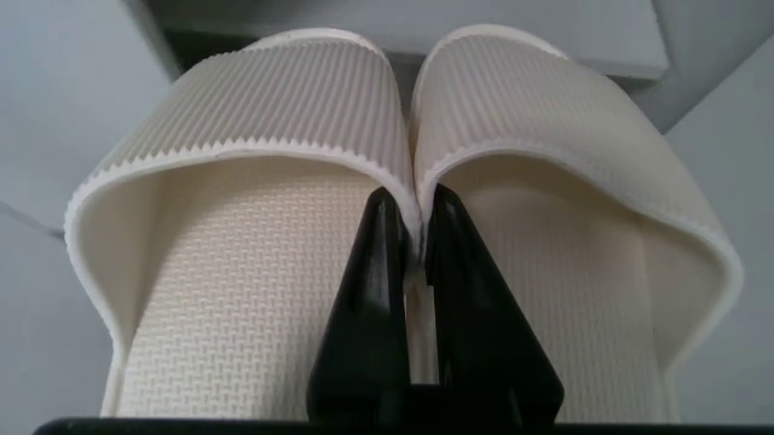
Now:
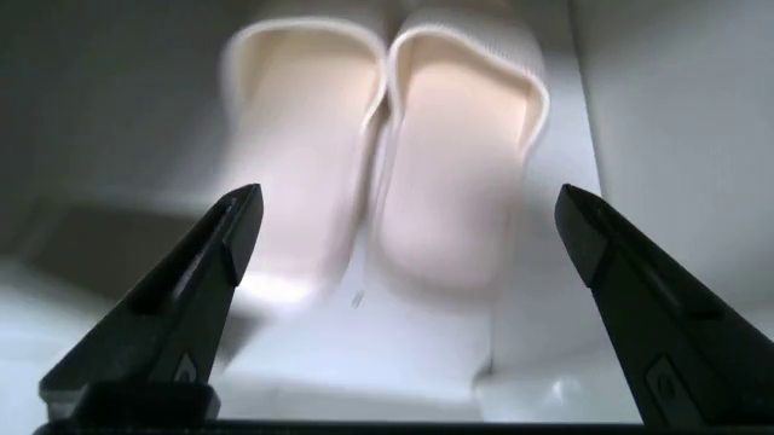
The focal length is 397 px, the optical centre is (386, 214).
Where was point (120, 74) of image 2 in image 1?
out of view
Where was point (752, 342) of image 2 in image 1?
on the gripper
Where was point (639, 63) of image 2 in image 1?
out of view
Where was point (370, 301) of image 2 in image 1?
hidden
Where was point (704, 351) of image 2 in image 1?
on the gripper
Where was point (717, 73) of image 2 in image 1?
out of view
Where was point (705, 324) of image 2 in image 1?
on the gripper
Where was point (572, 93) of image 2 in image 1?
out of view
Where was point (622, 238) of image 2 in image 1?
on the gripper
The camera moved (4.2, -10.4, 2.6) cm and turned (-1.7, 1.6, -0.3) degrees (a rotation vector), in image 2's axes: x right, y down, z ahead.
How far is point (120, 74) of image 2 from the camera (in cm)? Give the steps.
Same point in image 1: out of view, so can't triangulate
Depth ≈ 24.9 cm
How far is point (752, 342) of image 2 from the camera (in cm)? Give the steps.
Same point in image 1: it moves with the camera, so can't triangulate
Depth ≈ 6.9 cm
